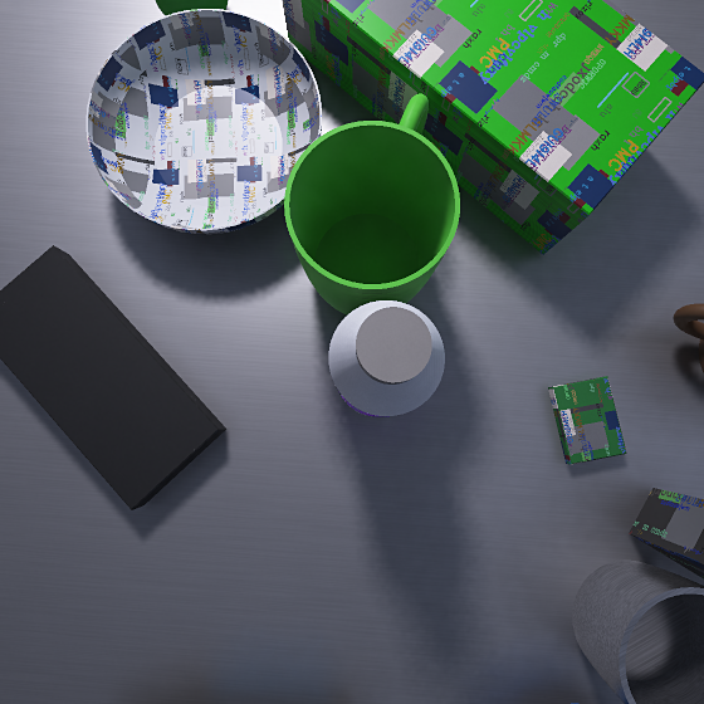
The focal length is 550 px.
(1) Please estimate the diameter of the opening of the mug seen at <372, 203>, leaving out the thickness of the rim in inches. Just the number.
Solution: 3.2
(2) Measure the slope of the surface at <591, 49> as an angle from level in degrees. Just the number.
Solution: 0
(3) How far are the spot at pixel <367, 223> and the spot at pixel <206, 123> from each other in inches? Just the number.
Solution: 5.2
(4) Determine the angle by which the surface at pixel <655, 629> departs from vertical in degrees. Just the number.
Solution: 90
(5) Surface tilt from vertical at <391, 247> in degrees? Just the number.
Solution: 90
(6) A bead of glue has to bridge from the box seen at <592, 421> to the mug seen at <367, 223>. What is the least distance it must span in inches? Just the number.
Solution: 4.2
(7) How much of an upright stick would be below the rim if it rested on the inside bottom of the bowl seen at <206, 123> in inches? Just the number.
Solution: 1.5
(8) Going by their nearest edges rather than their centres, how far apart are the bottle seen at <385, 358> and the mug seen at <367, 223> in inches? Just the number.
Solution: 0.2
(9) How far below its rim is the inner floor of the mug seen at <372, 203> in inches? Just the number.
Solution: 4.1
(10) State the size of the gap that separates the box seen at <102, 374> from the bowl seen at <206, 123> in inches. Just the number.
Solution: 2.1
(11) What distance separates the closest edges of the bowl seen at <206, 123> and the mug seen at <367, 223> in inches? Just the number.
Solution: 0.7
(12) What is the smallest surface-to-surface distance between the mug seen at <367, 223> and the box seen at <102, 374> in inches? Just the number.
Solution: 4.0
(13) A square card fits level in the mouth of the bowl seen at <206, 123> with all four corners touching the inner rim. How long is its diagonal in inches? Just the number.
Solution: 5.7
